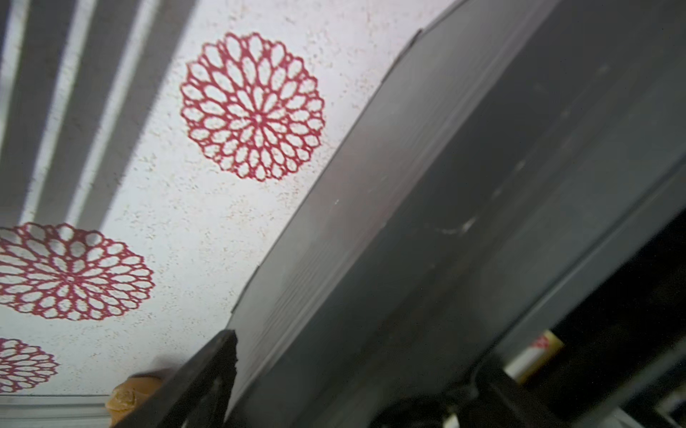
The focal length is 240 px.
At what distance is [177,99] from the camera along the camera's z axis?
0.889 ft

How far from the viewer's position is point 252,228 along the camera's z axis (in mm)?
397

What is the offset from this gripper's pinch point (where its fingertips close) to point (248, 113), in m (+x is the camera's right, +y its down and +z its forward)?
(-0.115, -0.162, 0.202)

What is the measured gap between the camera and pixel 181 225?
36.2 cm

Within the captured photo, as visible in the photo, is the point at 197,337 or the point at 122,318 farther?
the point at 197,337

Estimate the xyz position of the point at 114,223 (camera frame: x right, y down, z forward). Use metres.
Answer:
(-0.314, 0.018, 0.333)

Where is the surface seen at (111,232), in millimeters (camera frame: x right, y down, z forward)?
(-324, 30, 340)

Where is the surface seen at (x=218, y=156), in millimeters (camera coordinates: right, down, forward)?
(-161, -66, 319)

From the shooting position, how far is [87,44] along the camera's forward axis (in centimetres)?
22.8

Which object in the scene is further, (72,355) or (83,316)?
(72,355)

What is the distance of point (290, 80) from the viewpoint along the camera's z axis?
0.289 m

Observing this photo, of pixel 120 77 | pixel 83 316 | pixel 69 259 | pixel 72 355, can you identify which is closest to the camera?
pixel 120 77

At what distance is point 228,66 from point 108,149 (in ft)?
0.561

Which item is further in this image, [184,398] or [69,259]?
[69,259]

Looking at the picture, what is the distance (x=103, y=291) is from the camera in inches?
15.49

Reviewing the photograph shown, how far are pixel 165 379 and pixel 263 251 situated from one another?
0.441 meters

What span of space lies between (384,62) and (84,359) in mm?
736

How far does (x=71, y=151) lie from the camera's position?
273 millimetres

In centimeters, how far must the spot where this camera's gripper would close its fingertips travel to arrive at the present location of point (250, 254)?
37.0

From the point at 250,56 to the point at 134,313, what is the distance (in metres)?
0.467

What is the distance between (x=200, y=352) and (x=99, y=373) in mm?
684

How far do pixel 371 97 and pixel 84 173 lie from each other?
36.5 centimetres

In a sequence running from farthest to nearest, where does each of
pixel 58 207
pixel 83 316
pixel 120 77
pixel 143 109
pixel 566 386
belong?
pixel 83 316
pixel 58 207
pixel 143 109
pixel 120 77
pixel 566 386

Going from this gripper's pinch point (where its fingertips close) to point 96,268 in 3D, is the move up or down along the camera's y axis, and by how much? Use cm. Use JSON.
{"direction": "down", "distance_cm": 3.4}

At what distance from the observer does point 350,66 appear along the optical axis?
0.971 feet

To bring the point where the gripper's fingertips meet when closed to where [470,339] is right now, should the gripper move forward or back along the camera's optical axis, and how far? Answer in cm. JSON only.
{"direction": "back", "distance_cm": 1.9}

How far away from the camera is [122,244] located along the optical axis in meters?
0.354
